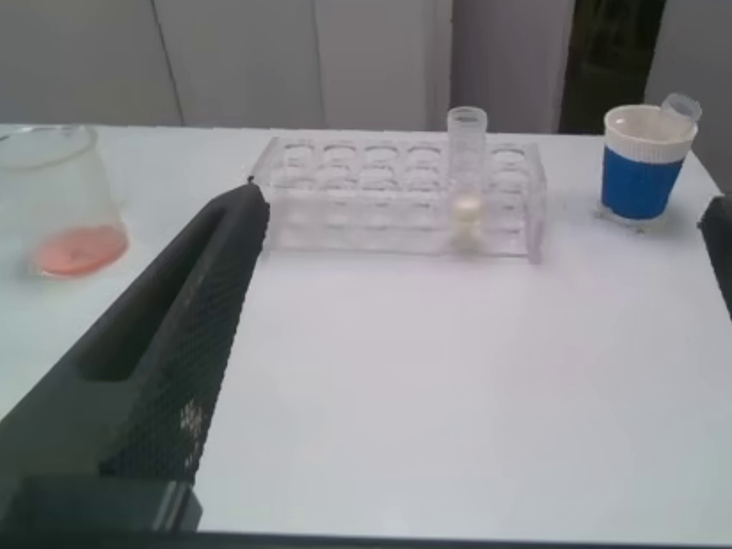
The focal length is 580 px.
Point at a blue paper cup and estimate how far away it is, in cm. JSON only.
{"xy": [651, 132], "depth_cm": 51.7}
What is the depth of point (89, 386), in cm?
7.5
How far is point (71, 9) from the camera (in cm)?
129.4
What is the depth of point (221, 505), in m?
0.314
